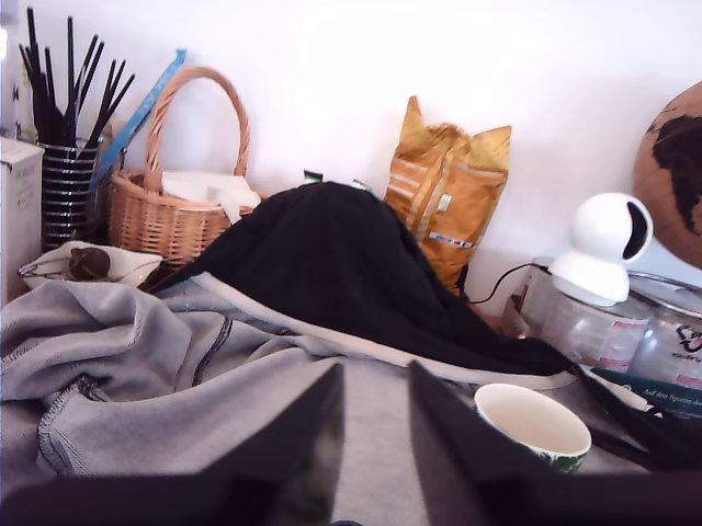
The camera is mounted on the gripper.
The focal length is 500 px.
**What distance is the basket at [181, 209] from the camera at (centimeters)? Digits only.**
53.9

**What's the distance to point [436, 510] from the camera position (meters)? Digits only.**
0.100

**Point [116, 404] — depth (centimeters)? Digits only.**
36.2

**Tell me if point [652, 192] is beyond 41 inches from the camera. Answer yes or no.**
no

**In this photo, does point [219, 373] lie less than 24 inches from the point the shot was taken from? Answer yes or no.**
yes

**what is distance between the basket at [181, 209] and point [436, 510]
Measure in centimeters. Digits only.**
49.6

